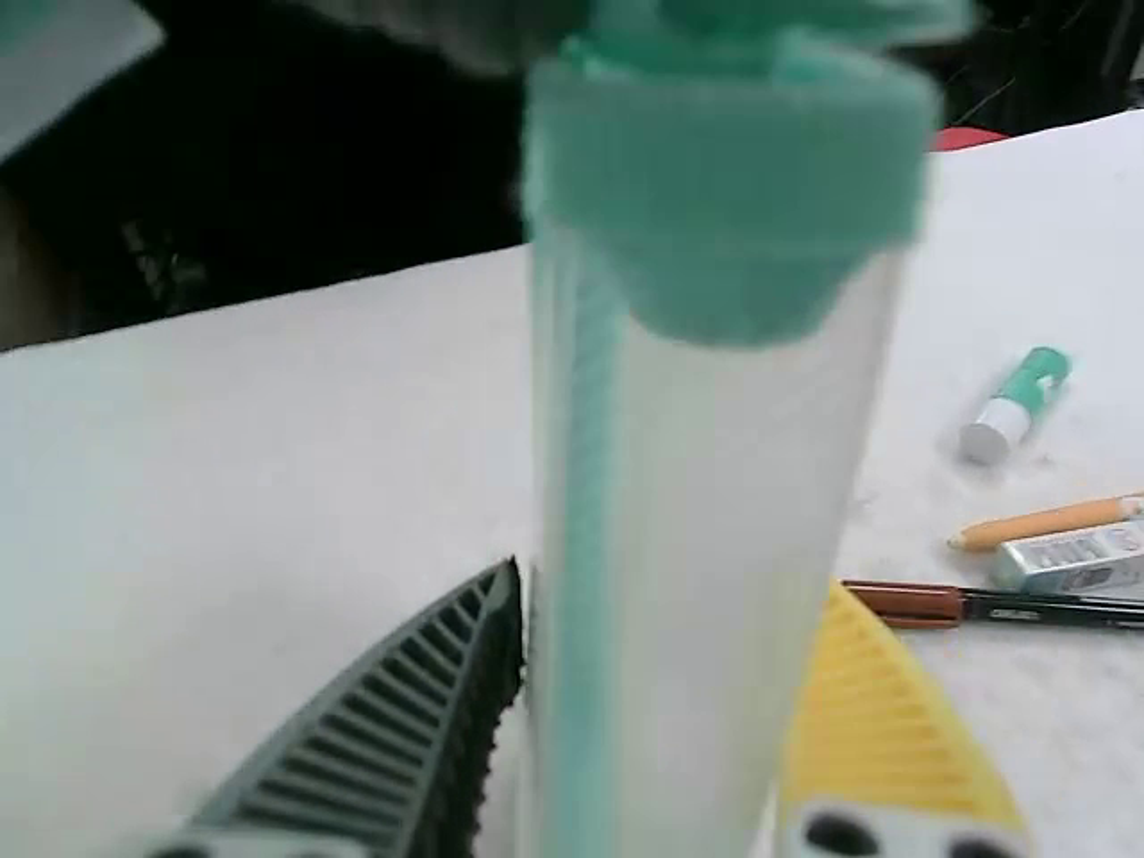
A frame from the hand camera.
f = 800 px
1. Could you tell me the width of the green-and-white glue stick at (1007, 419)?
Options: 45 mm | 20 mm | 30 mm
20 mm
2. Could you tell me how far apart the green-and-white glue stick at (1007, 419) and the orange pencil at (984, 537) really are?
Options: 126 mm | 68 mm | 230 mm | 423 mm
68 mm
